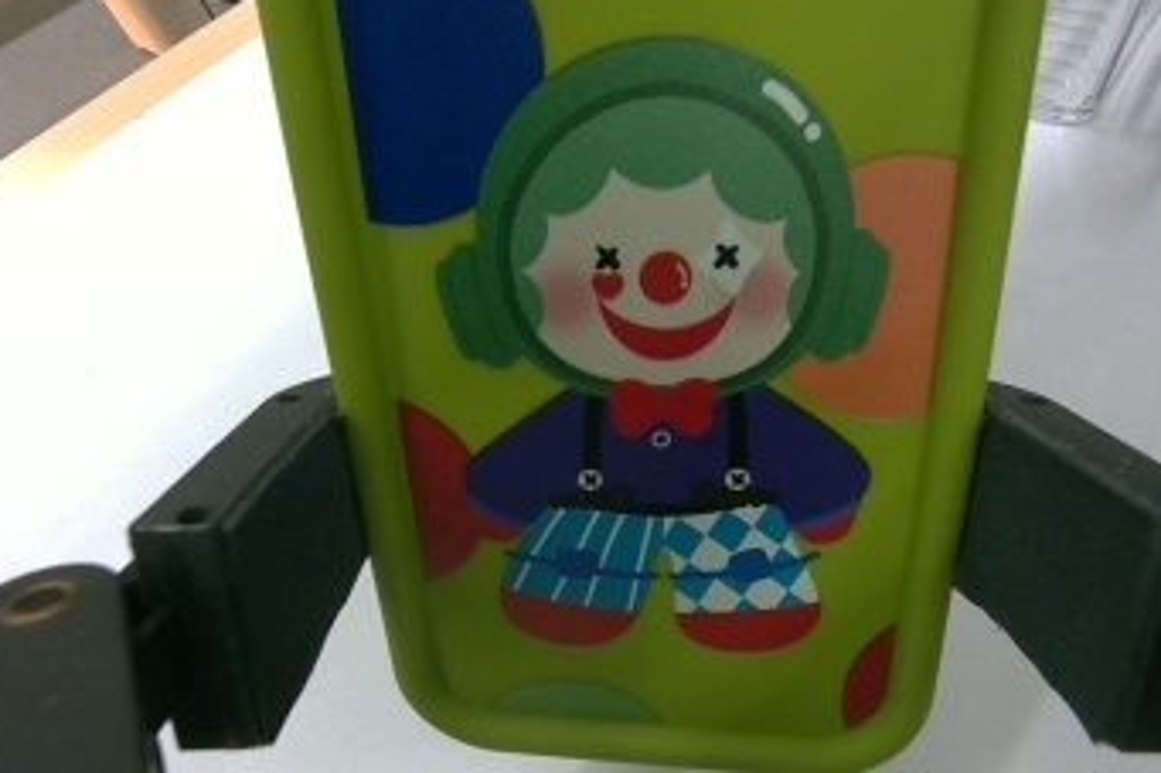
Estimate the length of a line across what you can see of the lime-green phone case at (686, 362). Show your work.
Actual size ~ 6.9 cm
Endpoints: (335, 362), (985, 362)
Apparent size = 985 - 335 = 650 px
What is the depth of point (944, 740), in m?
0.147
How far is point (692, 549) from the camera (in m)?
0.086
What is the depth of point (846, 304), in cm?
7.4
